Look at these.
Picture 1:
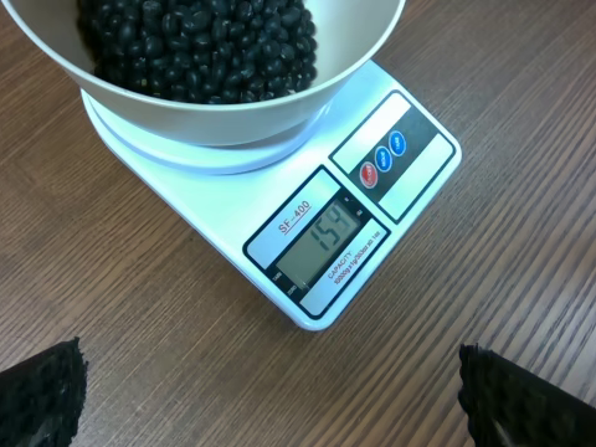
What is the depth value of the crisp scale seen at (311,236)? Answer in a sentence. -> It's about 22.0 cm away.
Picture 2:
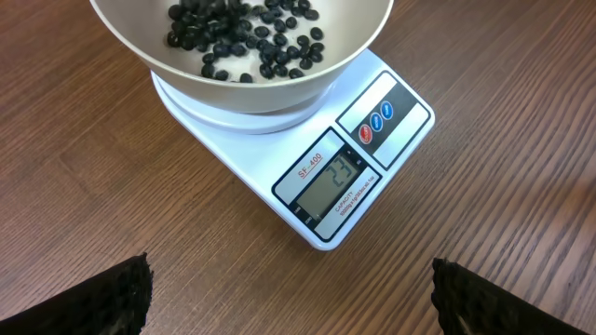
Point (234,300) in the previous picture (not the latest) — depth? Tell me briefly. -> Maybe 22.5 cm.
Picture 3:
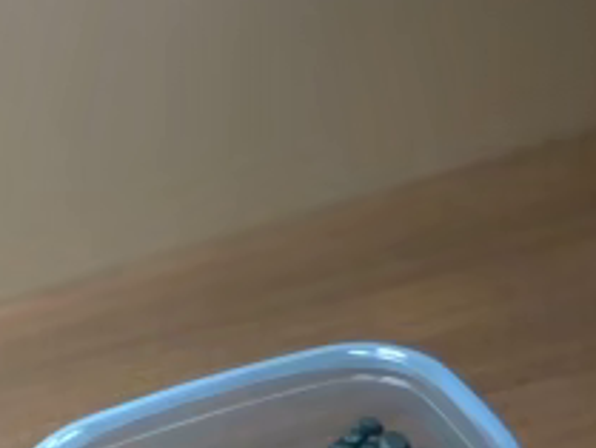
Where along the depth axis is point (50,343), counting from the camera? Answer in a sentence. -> It's roughly 54.5 cm from the lens.
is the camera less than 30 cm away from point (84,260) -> no
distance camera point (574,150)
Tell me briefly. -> Around 67.6 cm.
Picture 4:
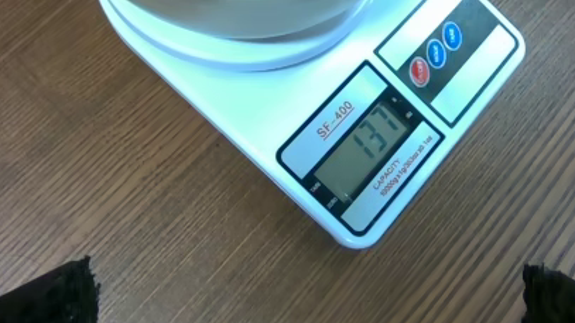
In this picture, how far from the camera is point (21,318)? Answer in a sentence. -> That's 7.8 cm.
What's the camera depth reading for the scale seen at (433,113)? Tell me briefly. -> Estimated at 22.6 cm.
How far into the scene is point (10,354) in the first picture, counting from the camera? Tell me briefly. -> 19.8 cm.
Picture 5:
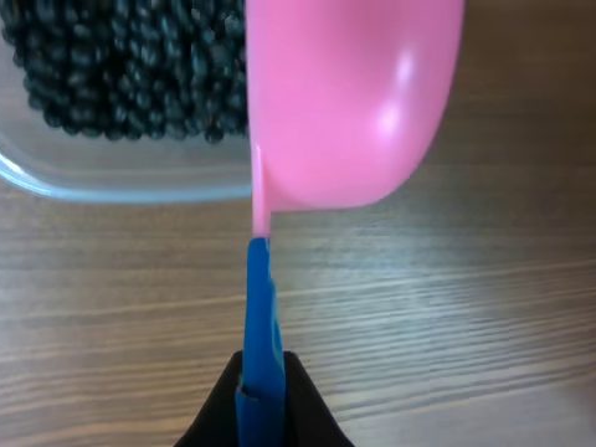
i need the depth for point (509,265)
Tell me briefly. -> Approximately 31.4 cm.
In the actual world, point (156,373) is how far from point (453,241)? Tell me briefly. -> Somewhere around 22.8 cm.
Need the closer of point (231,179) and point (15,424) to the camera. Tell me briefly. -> Point (231,179), it seems.
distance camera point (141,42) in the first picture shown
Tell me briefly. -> Roughly 19.4 cm from the viewpoint.
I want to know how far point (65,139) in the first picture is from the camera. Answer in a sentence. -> I'd estimate 23.2 cm.
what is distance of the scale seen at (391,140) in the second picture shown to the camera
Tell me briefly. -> Approximately 23.9 cm.
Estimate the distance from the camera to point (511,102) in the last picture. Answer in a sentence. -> The depth is 25.4 cm.
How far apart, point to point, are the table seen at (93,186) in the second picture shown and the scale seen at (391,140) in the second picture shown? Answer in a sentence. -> The distance is about 22.7 cm.
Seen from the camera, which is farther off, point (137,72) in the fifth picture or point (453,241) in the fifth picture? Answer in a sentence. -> Point (453,241) in the fifth picture is the farther one.
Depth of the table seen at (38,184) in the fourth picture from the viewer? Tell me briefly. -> Somewhere near 22.6 cm.
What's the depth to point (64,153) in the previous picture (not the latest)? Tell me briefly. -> Looks like 23.0 cm.
